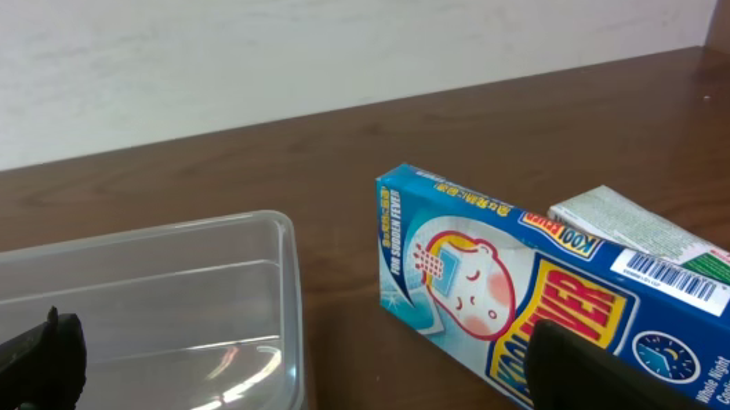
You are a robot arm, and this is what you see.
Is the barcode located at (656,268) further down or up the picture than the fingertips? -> In the picture, the barcode located at (656,268) appears further up.
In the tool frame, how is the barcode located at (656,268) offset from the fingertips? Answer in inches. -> The hand-frame displacement from the fingertips to the barcode located at (656,268) is 5.3 inches to the right, 1.0 inches down and 2.8 inches forward.
